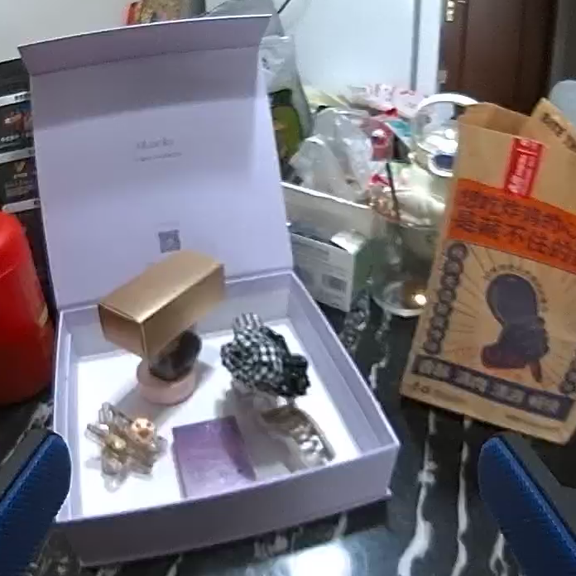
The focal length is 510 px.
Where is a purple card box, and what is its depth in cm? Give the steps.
Pixel: (212, 457)
Endpoints: (176, 466), (244, 451)
Size in the image = √((244 - 176)² + (466 - 451)²) = 70 px
Physical size ≈ 5.0 cm
Distance = focal length × physical size / size in the image = 510 × 5.0 / 70 = 36.4 cm
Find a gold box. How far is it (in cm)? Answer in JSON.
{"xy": [161, 312], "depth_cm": 35.7}
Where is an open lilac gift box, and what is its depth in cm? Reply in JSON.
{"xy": [373, 423], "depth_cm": 34.7}
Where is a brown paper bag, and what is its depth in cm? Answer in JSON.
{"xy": [525, 291], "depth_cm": 32.6}
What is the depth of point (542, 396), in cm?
35.3
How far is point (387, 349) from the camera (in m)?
0.476
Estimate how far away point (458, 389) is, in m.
0.387
